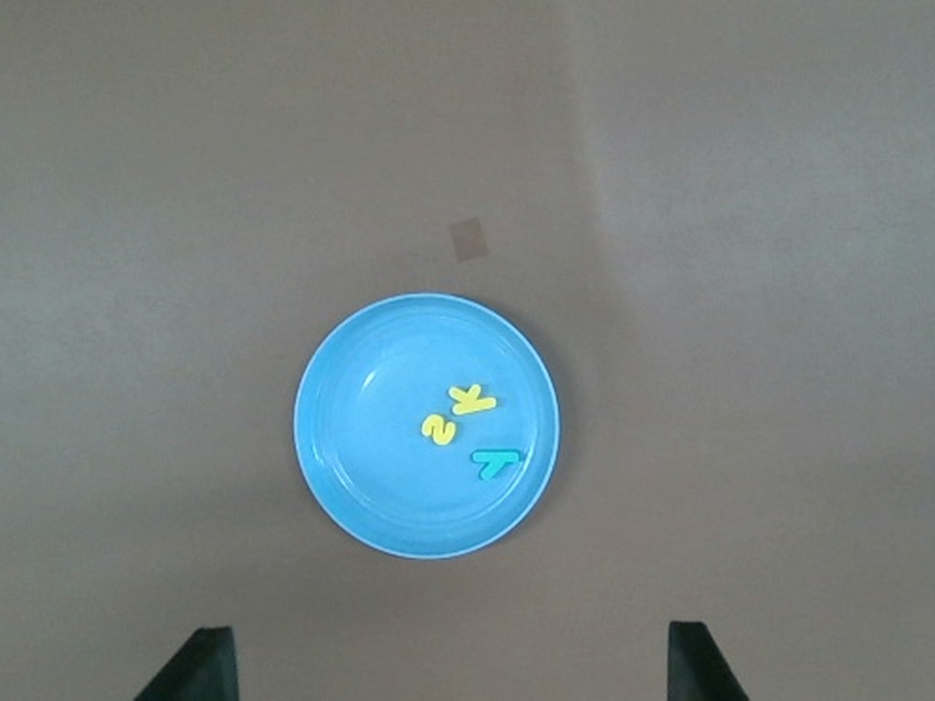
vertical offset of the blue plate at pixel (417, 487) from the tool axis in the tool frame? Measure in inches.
down: 2.7 inches
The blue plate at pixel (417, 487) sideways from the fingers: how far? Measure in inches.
left: 2.2 inches
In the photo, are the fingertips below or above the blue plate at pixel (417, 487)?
below
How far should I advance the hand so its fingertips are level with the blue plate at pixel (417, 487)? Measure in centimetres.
about 39.4 centimetres
